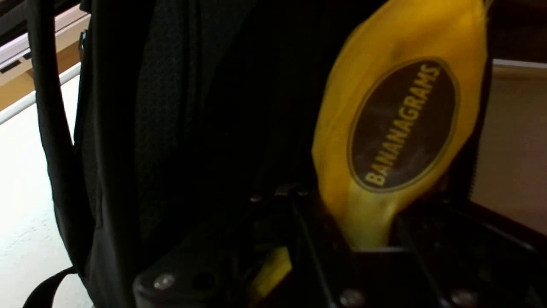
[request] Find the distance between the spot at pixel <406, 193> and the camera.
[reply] That's 0.107 metres.
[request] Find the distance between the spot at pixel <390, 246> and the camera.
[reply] That's 0.105 metres.
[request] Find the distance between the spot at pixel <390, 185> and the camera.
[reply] That's 0.108 metres.
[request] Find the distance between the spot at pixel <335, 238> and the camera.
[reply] That's 0.092 metres.
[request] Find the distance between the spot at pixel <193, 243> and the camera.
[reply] That's 0.096 metres.
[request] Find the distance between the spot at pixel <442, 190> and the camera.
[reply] That's 0.112 metres.
